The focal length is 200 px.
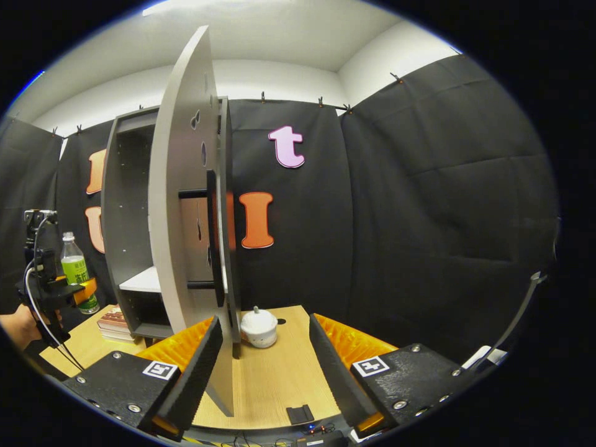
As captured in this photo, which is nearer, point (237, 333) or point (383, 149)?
point (237, 333)

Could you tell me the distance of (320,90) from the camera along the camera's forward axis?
3.550 feet

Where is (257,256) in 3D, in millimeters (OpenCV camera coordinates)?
(-183, 169, 874)

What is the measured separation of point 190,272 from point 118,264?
47.1 centimetres

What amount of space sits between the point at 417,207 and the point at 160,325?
3.615ft

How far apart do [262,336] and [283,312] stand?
1.064 feet

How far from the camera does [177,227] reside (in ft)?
0.455

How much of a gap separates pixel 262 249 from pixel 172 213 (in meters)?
0.769

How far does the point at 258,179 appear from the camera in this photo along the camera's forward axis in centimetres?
86.3

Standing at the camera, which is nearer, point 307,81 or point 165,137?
point 165,137

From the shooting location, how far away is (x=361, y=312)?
39.11 inches

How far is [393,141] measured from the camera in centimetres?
79.9

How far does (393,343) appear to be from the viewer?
2.515 ft

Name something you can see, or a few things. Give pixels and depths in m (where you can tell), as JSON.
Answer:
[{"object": "grey cabinet", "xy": [123, 230], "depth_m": 0.427}, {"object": "small white lidded pot", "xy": [259, 327], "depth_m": 0.531}, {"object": "pale wooden table", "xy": [267, 379]}]

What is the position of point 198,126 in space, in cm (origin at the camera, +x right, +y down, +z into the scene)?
(-12.7, -15.2, 21.4)

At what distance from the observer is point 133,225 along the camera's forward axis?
0.463m

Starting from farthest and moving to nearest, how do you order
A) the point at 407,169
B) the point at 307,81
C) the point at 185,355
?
the point at 307,81 → the point at 407,169 → the point at 185,355

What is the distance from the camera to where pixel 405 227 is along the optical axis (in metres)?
0.808
